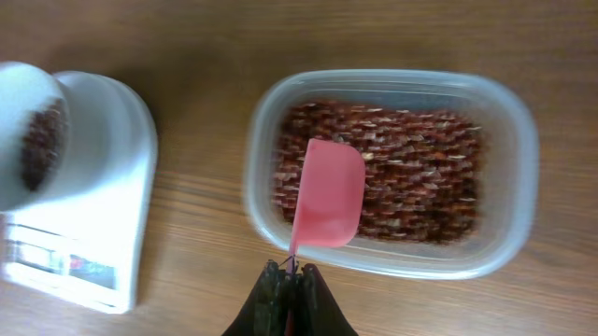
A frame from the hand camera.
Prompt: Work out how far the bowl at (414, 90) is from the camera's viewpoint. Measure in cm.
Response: 18 centimetres

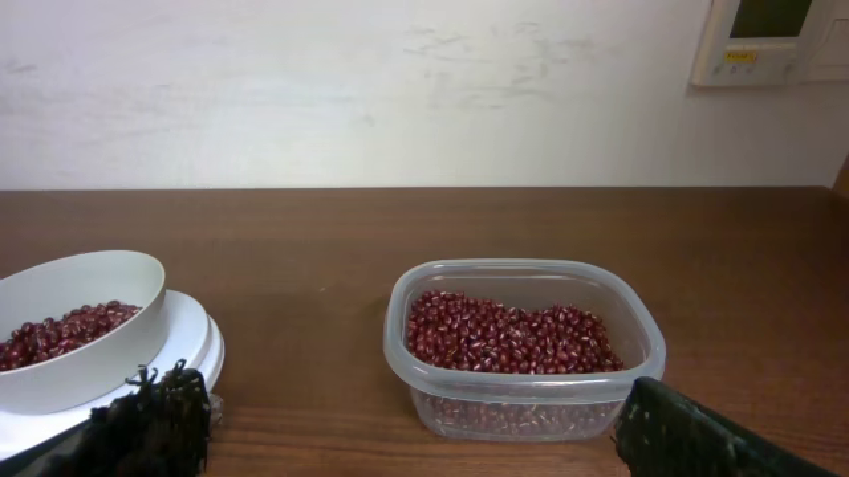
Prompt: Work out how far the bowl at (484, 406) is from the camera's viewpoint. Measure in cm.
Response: 24 centimetres

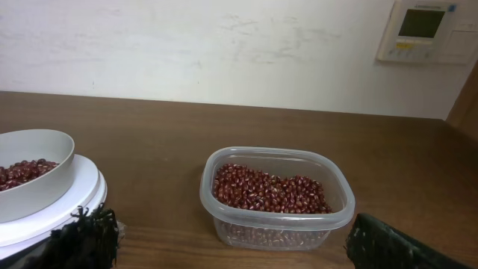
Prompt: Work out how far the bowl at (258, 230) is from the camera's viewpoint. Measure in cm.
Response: 24 centimetres

